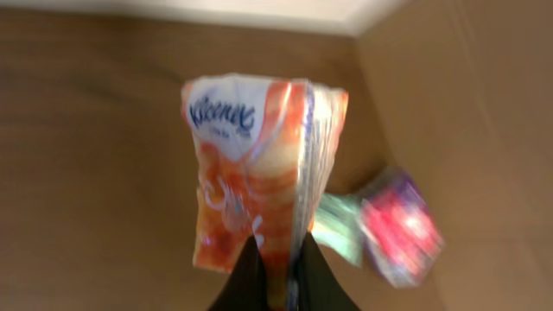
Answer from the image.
The z-distance from the camera to point 278,14 is 42.4 centimetres.
When point 192,38 and point 429,297 are compared by distance to the camera, the closer is point 192,38.
The 3D distance between point 252,259 and point 192,38 comes to 33.1 centimetres.
Given point 111,197 and point 285,60, the farther one from the lens is point 285,60.
